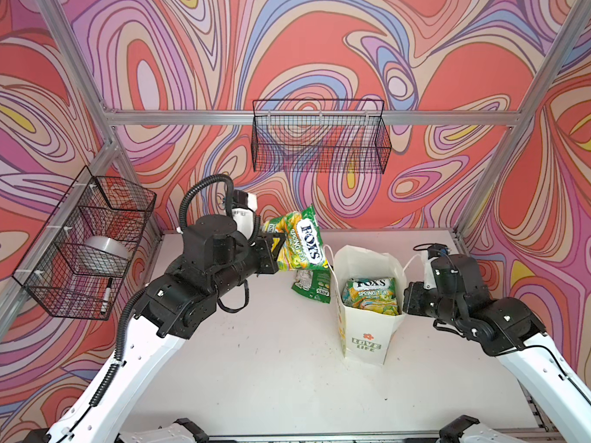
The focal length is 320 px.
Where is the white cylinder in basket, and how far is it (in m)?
(100, 250), 0.702 m
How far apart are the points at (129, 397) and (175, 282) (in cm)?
15.4
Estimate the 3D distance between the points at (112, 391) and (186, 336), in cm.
10.5
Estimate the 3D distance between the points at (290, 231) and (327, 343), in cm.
45.2
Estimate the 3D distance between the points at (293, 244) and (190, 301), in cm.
26.5
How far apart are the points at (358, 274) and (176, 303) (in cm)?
63.0
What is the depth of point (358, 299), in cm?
81.3
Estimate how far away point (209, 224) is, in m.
0.437
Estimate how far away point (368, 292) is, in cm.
81.0
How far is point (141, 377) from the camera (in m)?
0.403
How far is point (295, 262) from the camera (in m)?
0.618
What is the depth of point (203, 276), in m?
0.434
